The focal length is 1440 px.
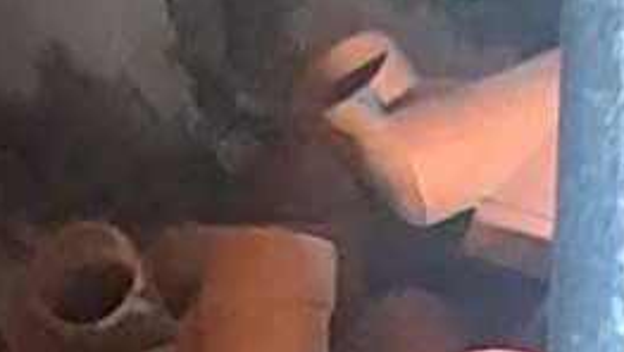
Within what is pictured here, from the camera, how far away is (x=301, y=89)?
41.92 inches

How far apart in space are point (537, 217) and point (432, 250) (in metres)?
0.080

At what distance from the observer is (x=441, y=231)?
0.794 m

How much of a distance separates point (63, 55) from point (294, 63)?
24.5cm

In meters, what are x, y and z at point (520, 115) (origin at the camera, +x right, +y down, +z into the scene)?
(0.106, -0.031, 0.740)

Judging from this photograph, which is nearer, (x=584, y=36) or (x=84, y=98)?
(x=584, y=36)

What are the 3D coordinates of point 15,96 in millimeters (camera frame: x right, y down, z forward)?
(-261, -70, 1261)

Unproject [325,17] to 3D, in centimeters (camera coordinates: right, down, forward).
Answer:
(0.9, -11.4, 104.6)

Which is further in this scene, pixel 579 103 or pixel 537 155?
pixel 537 155

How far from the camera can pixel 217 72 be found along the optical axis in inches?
44.13

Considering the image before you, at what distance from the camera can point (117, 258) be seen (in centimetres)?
79.4

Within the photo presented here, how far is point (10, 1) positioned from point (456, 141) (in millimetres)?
601

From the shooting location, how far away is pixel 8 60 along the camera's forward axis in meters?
1.259

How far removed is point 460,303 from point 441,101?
11.2 centimetres

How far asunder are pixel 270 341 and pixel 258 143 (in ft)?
1.469

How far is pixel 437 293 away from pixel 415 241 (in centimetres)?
3.2

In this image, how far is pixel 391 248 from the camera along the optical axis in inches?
32.59

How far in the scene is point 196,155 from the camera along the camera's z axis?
113.1 cm

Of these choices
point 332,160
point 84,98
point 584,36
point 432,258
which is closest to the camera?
point 584,36

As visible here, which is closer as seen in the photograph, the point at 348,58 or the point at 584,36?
the point at 584,36

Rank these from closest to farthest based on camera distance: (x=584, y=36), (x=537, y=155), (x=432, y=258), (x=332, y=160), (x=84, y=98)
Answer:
(x=584, y=36), (x=537, y=155), (x=432, y=258), (x=332, y=160), (x=84, y=98)

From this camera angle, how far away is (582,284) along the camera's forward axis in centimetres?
27.5

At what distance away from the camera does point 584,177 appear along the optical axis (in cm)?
26.6
